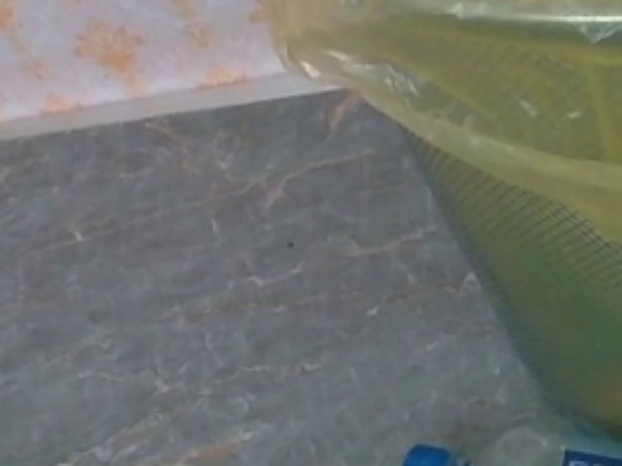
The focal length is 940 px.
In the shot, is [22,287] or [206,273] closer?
[206,273]

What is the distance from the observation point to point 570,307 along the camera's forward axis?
329 millimetres

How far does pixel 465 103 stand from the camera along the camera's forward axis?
0.742 ft

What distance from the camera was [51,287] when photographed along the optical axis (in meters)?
0.59

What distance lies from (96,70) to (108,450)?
307 millimetres

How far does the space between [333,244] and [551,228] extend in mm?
258

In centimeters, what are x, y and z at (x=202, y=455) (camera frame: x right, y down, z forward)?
(-5.7, 11.4, 48.6)

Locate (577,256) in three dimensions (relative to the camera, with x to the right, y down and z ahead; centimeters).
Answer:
(7.8, 0.7, 29.2)

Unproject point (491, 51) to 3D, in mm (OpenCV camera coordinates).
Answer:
(38, -39, 204)

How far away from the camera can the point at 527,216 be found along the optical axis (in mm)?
289

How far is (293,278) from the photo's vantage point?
0.54 metres

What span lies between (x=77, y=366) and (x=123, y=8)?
253 millimetres

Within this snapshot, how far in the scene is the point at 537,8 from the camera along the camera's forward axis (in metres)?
0.19

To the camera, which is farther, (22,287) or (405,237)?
(22,287)

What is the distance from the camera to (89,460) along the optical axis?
0.51 metres

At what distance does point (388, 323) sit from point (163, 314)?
136mm

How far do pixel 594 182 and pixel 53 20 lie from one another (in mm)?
521

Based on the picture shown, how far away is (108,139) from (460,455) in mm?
346

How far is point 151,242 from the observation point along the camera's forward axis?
58.6 cm

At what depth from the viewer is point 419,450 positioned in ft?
1.34
